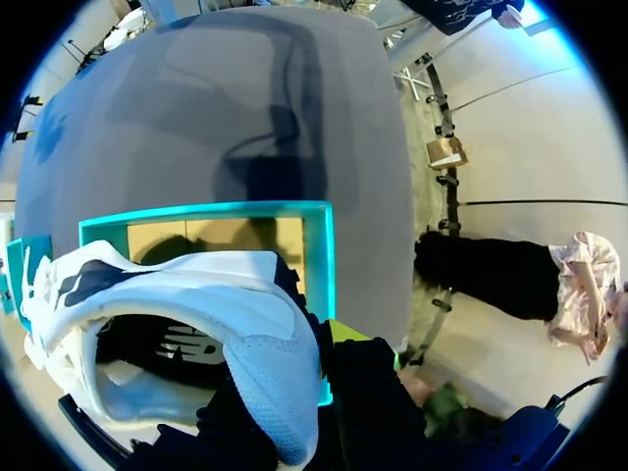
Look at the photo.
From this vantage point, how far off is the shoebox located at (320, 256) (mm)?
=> 259
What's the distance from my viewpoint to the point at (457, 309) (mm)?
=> 1249
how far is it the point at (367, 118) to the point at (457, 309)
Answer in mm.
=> 1550
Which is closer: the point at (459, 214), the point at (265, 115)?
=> point at (265, 115)
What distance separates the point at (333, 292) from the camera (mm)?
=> 232
